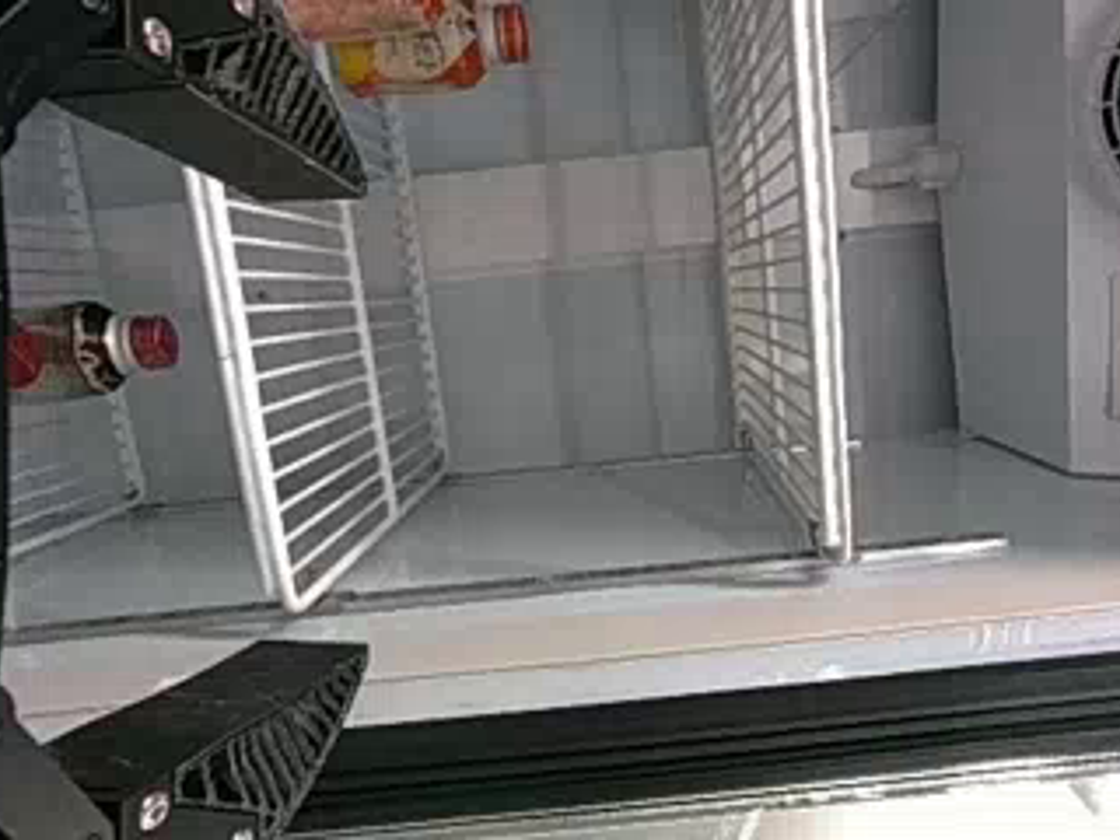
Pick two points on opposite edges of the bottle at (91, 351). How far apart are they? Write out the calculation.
Real size: about 6.5 cm
Edges: (86, 301), (97, 395)
Size in pixels = sqrt((97 - 86)^2 + (395 - 301)^2) = 95 px
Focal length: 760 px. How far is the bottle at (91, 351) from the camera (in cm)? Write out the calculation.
Distance = focal length * real size / size in pixels = 760 * 6.5 / 95 = 52.0 cm
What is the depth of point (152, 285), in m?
0.684
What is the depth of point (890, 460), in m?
0.620
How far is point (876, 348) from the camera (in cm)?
71.1
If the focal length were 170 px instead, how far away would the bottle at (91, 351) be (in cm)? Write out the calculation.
Distance = focal length * real size / size in pixels = 170 * 6.5 / 95 = 11.6 cm
